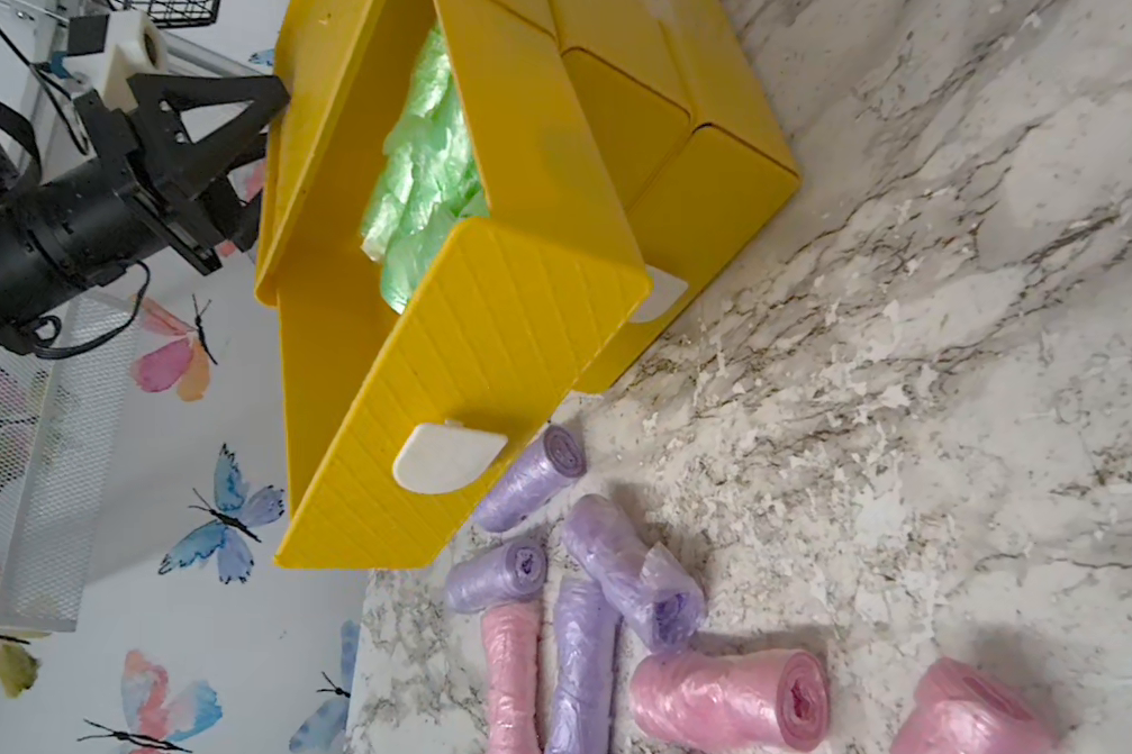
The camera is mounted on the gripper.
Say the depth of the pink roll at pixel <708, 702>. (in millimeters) 335 mm, roughly.
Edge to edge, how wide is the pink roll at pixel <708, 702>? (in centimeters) Somewhere near 3.9 cm.
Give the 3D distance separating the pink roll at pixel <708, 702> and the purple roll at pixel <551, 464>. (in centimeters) It's about 19.6 cm.
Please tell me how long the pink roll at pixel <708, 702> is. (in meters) Roughly 0.094 m.
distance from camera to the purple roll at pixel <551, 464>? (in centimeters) I'd estimate 49.3 cm.
